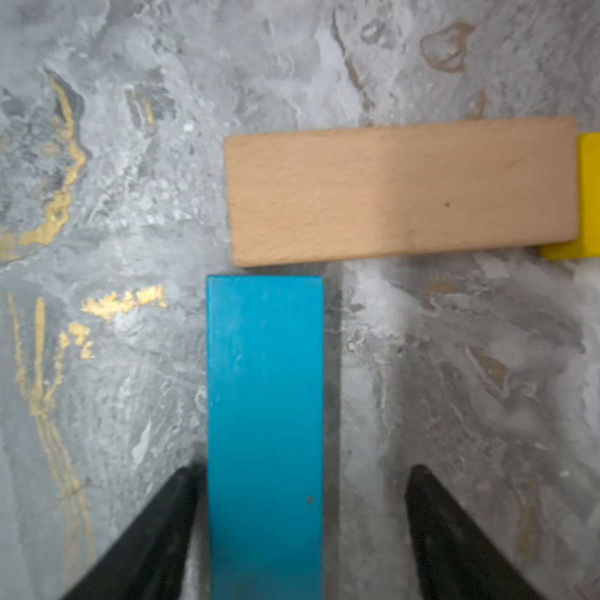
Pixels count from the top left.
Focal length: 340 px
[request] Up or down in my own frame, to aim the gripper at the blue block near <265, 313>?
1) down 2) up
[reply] 2)
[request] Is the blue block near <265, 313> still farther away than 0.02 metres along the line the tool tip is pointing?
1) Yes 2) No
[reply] 2)
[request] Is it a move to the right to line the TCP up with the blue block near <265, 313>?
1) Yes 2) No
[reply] 2)
